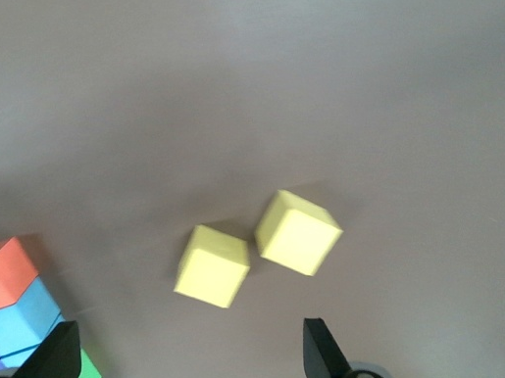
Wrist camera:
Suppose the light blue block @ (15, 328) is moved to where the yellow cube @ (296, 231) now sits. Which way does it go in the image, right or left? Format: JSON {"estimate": "right"}
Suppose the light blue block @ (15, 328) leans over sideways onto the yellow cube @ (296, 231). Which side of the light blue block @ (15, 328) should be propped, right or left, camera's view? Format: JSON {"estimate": "right"}
